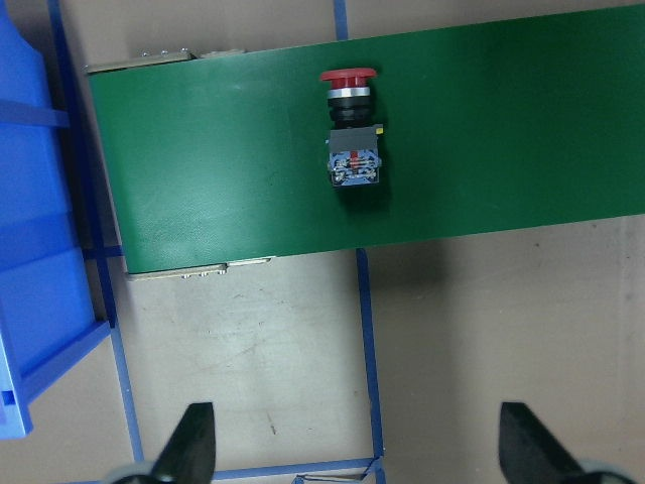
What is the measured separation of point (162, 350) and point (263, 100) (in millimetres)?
258

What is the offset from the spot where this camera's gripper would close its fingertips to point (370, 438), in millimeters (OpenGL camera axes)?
(32, -135, -303)

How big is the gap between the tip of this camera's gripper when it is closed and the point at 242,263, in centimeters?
21.8

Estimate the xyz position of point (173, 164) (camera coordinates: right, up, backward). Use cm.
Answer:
(-11.2, 5.9, -34.7)

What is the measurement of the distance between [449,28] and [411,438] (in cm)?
36.9

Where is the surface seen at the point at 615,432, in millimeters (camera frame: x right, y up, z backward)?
(288, -187, -461)

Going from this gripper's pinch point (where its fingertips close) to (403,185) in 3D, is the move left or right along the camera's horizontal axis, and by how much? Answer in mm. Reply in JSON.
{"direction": "right", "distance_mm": 46}

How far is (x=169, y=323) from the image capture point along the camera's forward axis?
1.451 ft

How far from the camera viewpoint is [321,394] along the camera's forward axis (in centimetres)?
45.5

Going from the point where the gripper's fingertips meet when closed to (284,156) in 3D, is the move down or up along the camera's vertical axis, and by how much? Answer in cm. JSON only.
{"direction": "up", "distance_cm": 12.2}

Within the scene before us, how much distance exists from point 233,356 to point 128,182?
0.630 feet

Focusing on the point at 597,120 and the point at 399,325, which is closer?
the point at 597,120

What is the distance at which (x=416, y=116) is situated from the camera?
0.34 metres

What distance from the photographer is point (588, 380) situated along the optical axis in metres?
0.45

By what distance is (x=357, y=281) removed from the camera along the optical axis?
434 mm

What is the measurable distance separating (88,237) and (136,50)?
0.17m

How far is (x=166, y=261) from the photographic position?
1.180 feet

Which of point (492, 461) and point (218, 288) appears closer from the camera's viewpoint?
point (218, 288)

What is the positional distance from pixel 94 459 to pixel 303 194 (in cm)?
35.3

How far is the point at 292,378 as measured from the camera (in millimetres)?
452

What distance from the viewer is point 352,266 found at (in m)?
0.43

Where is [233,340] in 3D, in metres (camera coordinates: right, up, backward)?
(-0.087, -0.092, -0.445)

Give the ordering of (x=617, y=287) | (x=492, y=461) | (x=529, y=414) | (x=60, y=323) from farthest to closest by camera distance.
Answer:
(x=492, y=461), (x=617, y=287), (x=60, y=323), (x=529, y=414)

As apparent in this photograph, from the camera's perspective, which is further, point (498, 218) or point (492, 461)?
point (492, 461)

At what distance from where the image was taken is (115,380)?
453mm

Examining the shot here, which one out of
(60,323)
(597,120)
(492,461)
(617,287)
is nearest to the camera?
(597,120)

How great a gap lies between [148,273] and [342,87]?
0.661ft
